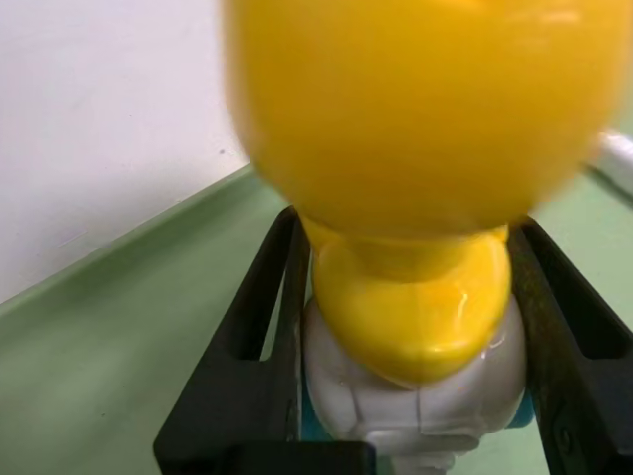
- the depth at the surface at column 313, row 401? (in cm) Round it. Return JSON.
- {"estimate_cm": 10}
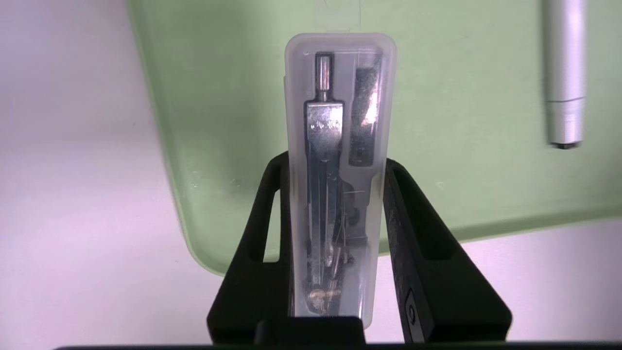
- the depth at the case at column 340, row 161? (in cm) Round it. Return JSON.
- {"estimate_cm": 13}
